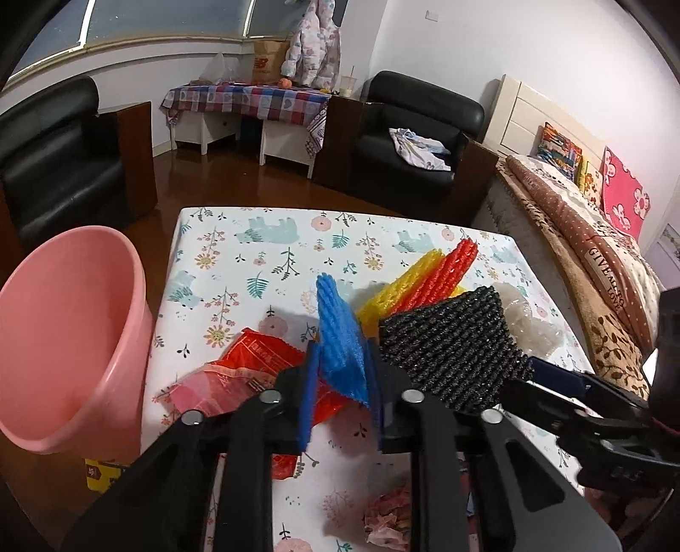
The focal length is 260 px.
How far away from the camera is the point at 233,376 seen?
0.156 metres

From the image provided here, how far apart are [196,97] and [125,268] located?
1.825m

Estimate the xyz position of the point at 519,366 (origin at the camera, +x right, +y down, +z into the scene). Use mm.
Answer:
(117, 57, 138)

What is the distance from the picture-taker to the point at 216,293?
208 millimetres

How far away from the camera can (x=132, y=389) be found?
0.401 ft

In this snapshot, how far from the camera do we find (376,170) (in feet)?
4.200

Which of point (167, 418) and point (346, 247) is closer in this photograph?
point (167, 418)

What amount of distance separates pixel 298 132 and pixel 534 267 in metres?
1.374

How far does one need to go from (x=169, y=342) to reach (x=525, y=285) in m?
0.448

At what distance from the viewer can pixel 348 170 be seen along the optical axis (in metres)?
1.346

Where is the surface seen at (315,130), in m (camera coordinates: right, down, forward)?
(-0.141, -0.801, 1.239)

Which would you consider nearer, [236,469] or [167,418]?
[236,469]

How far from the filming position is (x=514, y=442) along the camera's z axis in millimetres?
50

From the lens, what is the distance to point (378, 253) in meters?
0.297

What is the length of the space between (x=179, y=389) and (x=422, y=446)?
5.04 inches

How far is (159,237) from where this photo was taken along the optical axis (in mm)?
912
